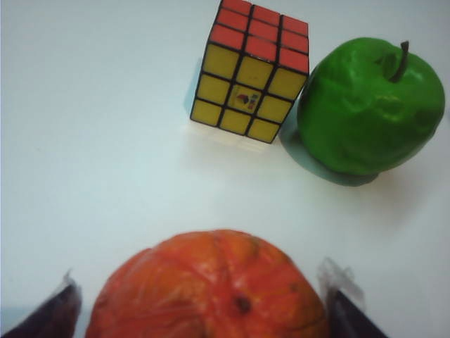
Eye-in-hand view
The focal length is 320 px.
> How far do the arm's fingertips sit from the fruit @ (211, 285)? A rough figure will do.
1 cm.
